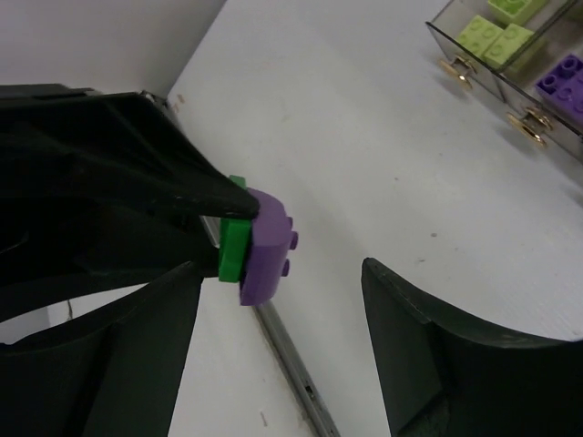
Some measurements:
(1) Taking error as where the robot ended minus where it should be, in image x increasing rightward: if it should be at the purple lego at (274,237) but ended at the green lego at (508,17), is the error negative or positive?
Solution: positive
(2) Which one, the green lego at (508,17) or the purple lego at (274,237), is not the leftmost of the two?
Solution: the green lego
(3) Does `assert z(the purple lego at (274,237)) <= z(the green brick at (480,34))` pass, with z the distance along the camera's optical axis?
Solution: yes
